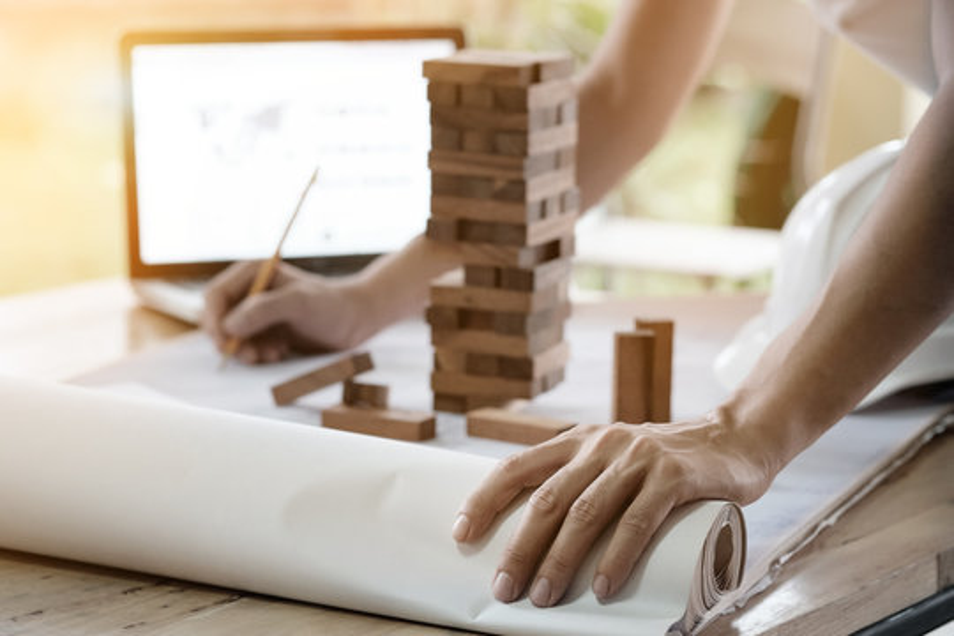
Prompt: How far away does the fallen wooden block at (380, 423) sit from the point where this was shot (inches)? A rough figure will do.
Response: Approximately 57 in.

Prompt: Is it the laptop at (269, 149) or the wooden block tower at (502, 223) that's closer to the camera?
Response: The wooden block tower.

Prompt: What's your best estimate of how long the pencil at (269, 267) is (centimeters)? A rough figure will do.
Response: Approximately 15 cm.

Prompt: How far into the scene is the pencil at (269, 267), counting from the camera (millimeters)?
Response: Approximately 1593 mm.

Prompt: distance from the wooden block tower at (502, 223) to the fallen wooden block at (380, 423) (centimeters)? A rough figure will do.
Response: Approximately 15 cm.

